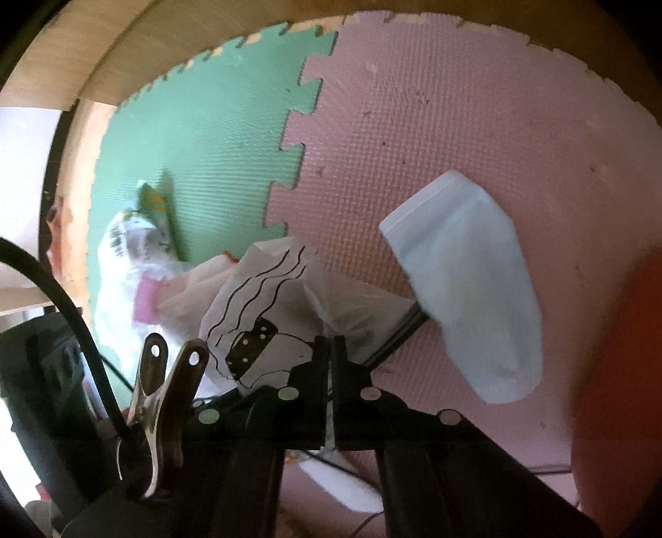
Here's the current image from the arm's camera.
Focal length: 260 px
(1) Order point (377, 145) and the pale blue face mask at (468, 290) by distance to the camera: which is closest?
Solution: The pale blue face mask at (468, 290) sits closer.
(2) Say the depth of point (316, 102). [centimeters]
Solution: Roughly 14.6 centimetres from the viewpoint.
(3) Can you estimate how far the pale blue face mask at (468, 290) is from point (468, 313)? [centimeters]
Solution: Looks like 1.1 centimetres.
(4) how far is point (281, 174) from the pink tile at (455, 104) in real life
[centimeters]
Solution: Straight line: 12.3 centimetres.
